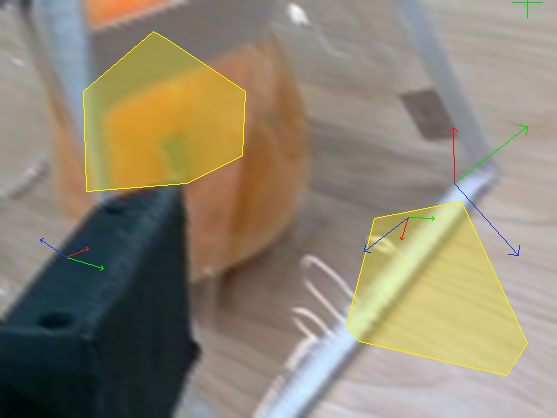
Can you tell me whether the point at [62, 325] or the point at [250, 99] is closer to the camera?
The closer one is the point at [62, 325].

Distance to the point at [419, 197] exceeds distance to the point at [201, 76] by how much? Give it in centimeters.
Something like 8.7 cm.

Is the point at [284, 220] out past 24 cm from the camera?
Yes

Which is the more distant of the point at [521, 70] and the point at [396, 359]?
Probably the point at [521, 70].

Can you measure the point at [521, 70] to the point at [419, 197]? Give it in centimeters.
I'd say 12.2 cm.

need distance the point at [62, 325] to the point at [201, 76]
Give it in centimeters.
Roughly 23.6 cm.

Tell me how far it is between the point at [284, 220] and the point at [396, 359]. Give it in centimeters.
~7.9 cm

